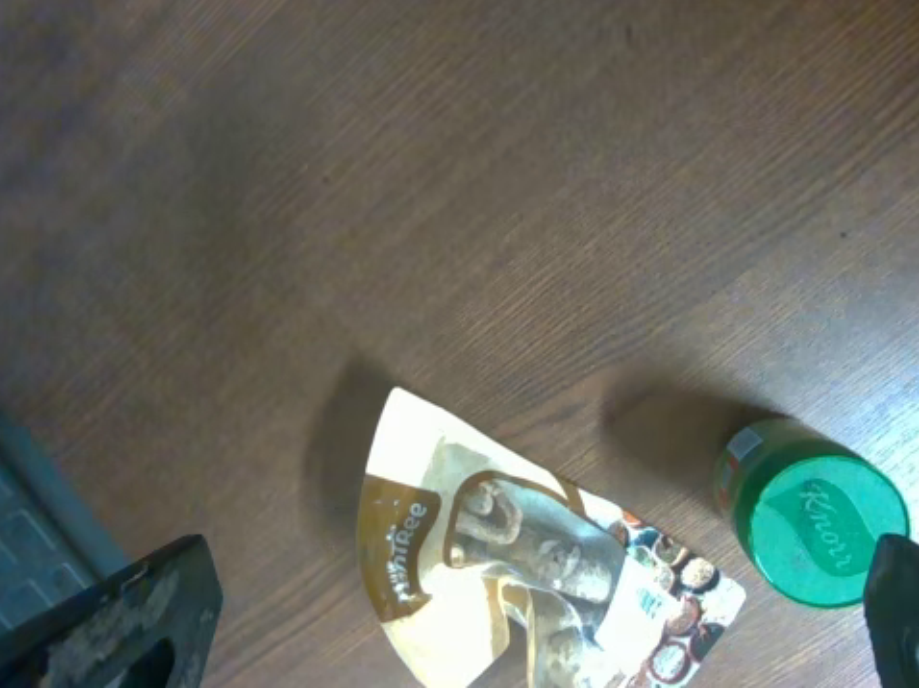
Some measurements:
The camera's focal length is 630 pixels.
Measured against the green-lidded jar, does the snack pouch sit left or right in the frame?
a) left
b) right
a

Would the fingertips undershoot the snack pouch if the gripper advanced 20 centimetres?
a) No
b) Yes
a

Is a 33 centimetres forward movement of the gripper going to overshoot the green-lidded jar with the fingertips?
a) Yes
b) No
a

